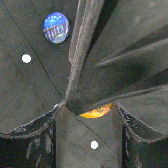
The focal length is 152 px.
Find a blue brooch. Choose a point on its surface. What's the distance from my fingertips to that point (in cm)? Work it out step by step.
Where the fingertips would meet: pixel (92, 102), depth ≈ 14.9 cm
Blue brooch: pixel (56, 27), depth ≈ 21.8 cm
Ahead = object depth − fingertip depth = 21.8 − 14.9 = 6.9 cm
Right of the fingertips ≈ -5.5 cm
Down from the fingertips ≈ -10.0 cm
Straight-line distance = √(ahead² + right² + down²) = √(6.9² + (-5.5)² + (-10.0)²) = 13.3 cm
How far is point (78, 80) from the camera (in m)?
0.076
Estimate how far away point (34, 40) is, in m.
0.223
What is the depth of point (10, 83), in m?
0.217
